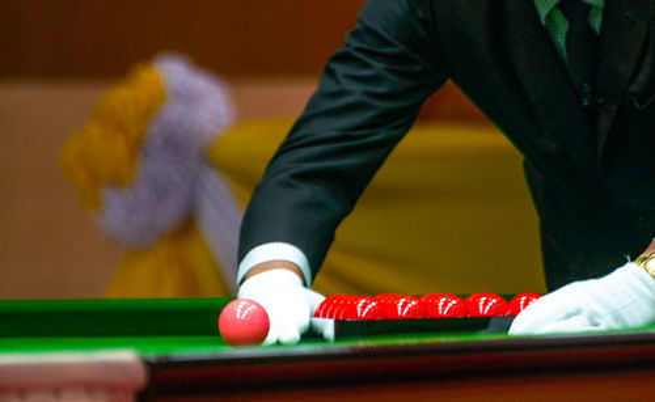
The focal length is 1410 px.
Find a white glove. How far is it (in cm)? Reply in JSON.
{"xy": [283, 304], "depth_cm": 157.3}
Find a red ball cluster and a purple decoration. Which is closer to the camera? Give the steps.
Red ball cluster: at (422, 307), depth ≈ 149.4 cm
Purple decoration: at (169, 156), depth ≈ 294.2 cm
Depths: 149.4 < 294.2
Closer: red ball cluster
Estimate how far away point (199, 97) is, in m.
2.992
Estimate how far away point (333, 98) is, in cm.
186.0
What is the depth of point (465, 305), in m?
1.508
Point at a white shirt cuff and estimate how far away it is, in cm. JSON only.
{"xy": [274, 255], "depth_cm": 174.4}
